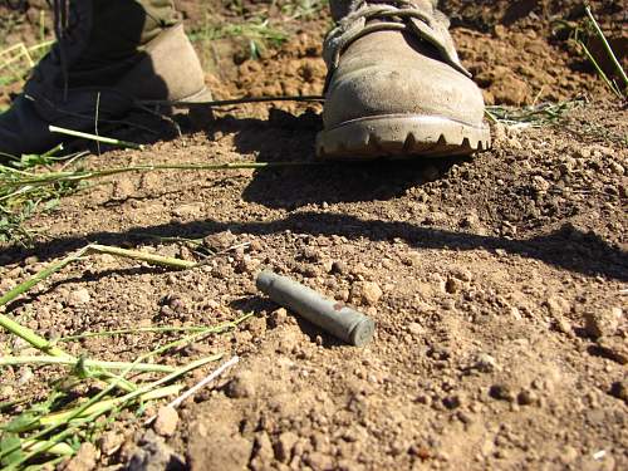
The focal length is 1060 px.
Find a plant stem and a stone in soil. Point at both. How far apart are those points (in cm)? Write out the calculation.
Plant stem: pixel (135, 332), depth ≈ 47.1 cm
Stone in soil: pixel (602, 322), depth ≈ 43.6 cm
Gap across the image ≈ 19.9 cm
Depth gap = 47.1 - 43.6 = 3.5 cm
Total distance = √(gap across the image² + depth gap²) = √(19.9² + 3.5²) = 20.2 cm
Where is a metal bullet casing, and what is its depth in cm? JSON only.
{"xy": [318, 308], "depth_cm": 44.9}
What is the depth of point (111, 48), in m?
0.69
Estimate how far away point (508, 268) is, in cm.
48.0
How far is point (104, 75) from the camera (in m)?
0.70
